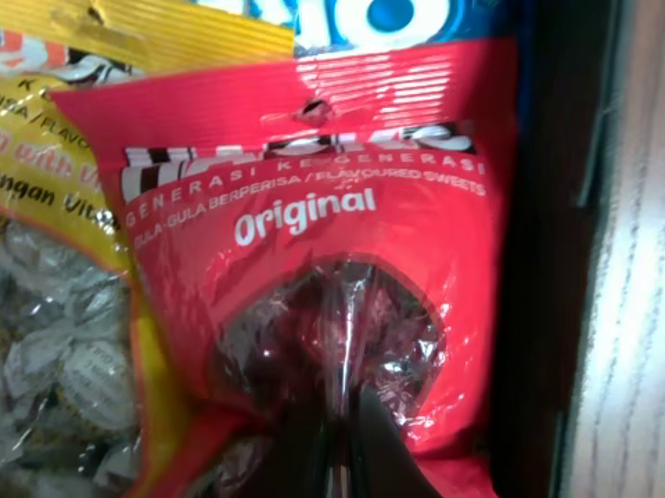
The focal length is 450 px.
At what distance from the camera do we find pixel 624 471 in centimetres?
16.0

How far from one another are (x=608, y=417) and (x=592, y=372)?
0.056 feet

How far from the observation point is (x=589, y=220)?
85 mm

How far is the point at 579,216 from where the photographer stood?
8.7 centimetres

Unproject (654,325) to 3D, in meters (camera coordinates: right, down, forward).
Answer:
(0.117, 0.028, 0.160)

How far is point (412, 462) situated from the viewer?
6.2 cm

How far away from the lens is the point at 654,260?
161 millimetres

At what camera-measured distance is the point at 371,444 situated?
0.067 metres

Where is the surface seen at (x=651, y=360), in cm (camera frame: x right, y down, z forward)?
(11.6, 4.0, 16.0)

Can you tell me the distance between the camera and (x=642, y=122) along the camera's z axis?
0.529 ft

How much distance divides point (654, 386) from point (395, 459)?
0.480ft

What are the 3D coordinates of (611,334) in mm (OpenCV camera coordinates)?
(101, 31, 160)

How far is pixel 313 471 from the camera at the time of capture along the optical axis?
6.2cm

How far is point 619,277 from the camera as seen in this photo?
6.32 inches
